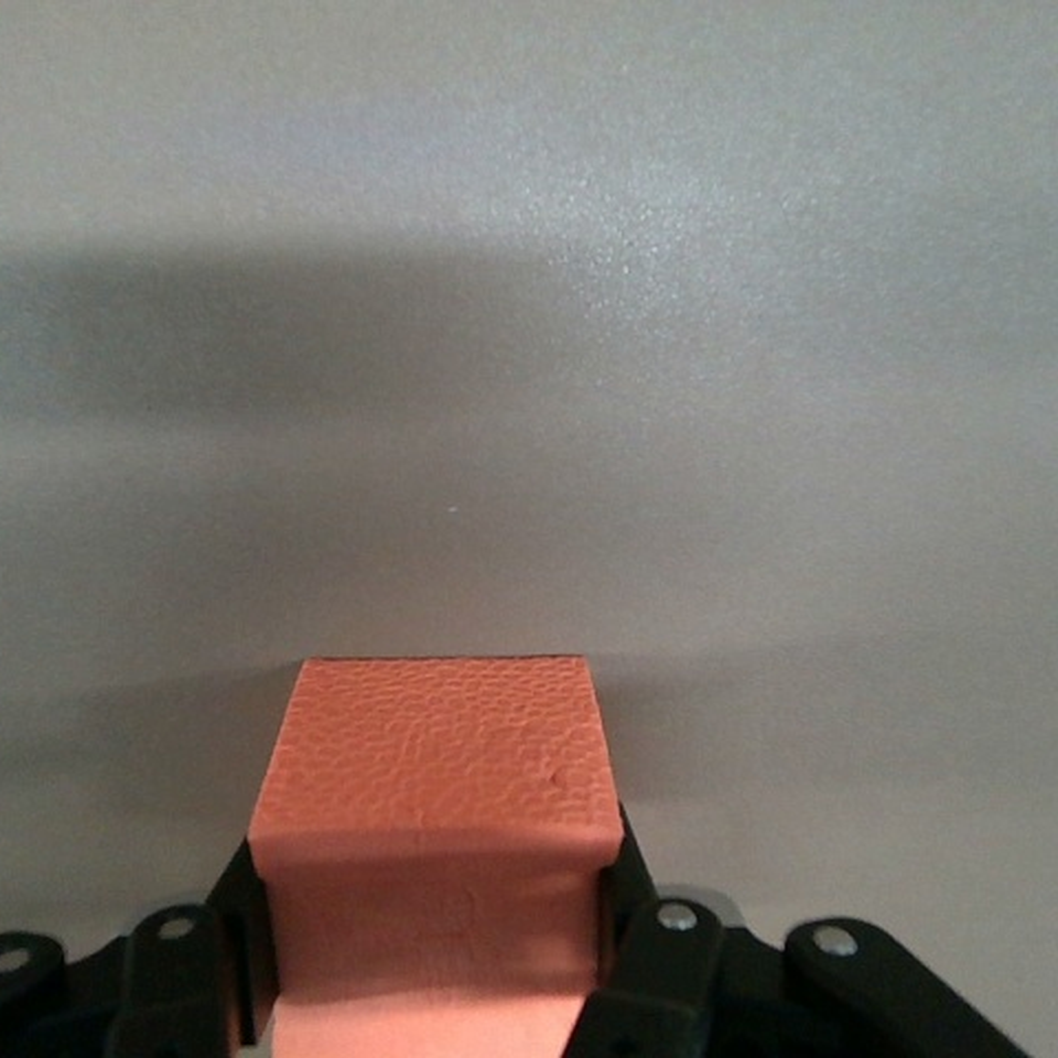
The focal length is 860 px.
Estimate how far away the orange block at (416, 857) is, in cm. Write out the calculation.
Real size ≈ 5.4 cm
Edge pixels: (254, 857), (613, 857)
Size in the image = 613 - 254 = 359 px
Distance = focal length × real size / size in the image = 860 × 5.4 / 359 = 12.9 cm
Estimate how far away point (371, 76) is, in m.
0.146
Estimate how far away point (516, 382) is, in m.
0.163
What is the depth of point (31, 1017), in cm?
10.1
